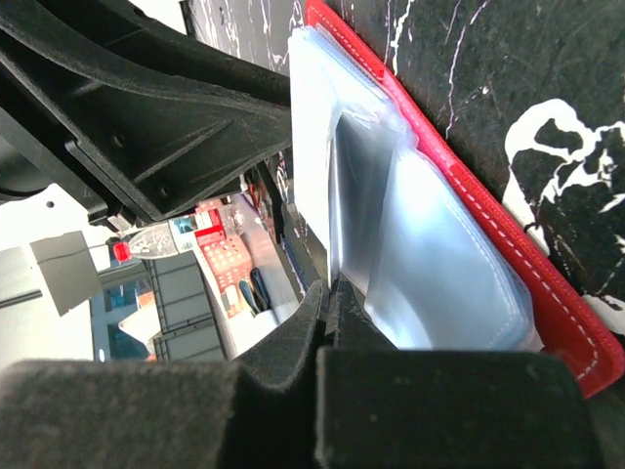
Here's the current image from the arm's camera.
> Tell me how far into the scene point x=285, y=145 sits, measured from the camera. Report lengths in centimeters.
19.9 centimeters
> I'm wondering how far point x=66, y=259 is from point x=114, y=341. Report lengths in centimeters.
188.1 centimeters
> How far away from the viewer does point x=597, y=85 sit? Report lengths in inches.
2.6 inches
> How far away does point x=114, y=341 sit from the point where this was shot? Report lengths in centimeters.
268.5 centimeters
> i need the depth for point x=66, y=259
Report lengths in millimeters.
1019 millimeters
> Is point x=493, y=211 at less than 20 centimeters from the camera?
yes
